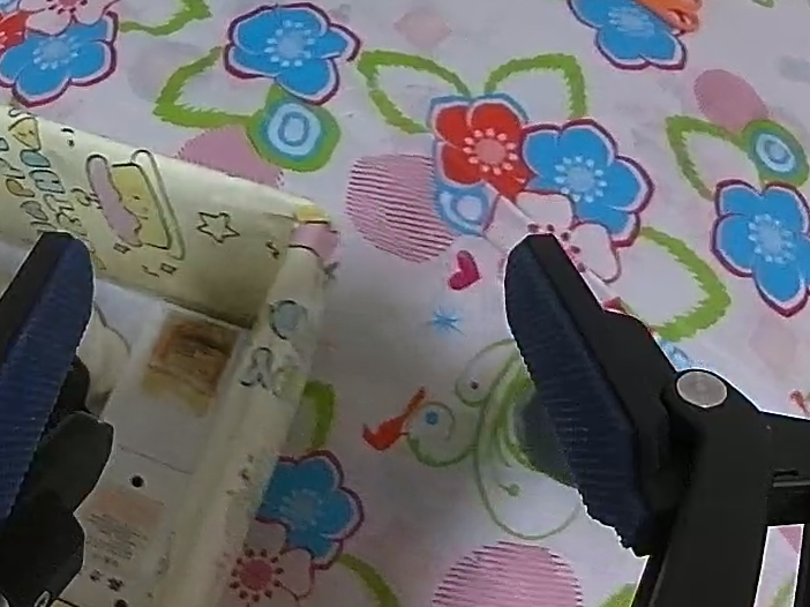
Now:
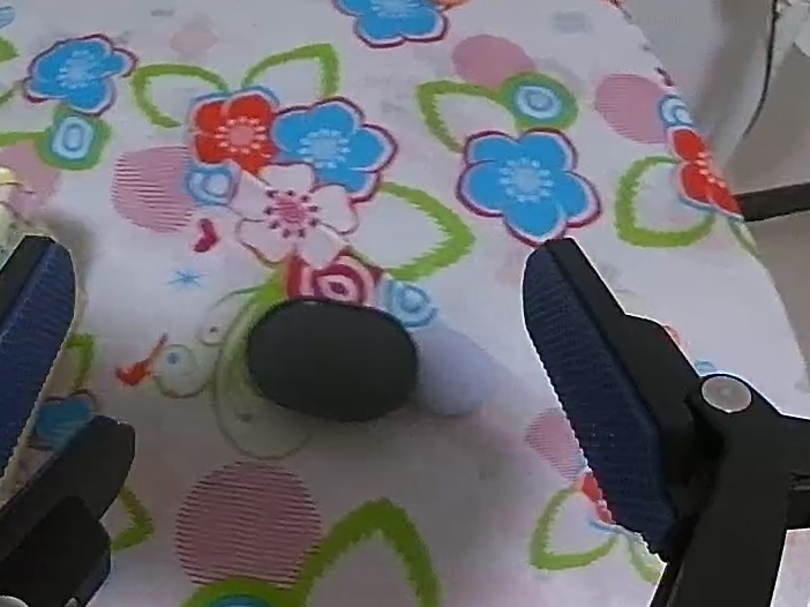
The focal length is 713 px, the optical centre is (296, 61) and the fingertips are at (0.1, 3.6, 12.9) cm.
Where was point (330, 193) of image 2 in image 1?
[591, 232]
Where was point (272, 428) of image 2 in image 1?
[538, 503]
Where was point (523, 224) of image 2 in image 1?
[771, 288]
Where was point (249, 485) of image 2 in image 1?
[511, 567]
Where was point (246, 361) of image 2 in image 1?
[510, 425]
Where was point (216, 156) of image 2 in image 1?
[467, 174]
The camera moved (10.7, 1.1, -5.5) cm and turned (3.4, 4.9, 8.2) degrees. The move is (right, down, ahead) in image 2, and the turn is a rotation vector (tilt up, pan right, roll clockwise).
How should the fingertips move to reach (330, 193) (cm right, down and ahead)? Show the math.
In image 1: (591, 232)
Lens distortion: too large to triangulate
Depth ≈ 37.2 cm
Right of the camera = (x - centre x) · depth / focal length = (330 - 296) · 37.2 / 713 = 1.8 cm
Down from the camera = (y - centre y) · depth / focal length = (193 - 61) · 37.2 / 713 = 6.9 cm
Offset = (right, down, depth) - fingertips = (1.8, 6.9, 37.2) - (0.1, 3.6, 12.9) = (1.7, 3.3, 24.3) cm
Would closing now pinch that exact spot? no
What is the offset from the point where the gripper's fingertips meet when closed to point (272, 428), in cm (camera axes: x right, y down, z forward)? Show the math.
In image 1: (538, 503)
Lens distortion: too large to triangulate
Depth ≈ 27.3 cm
Right of the camera ≈ -1.0 cm
Down from the camera ≈ 15.6 cm
Offset = (right, down, depth) - fingertips = (-1.0, 15.6, 27.3) - (0.1, 3.6, 12.9) = (-1.1, 12.0, 14.4) cm
Would closing now pinch that exact spot? no
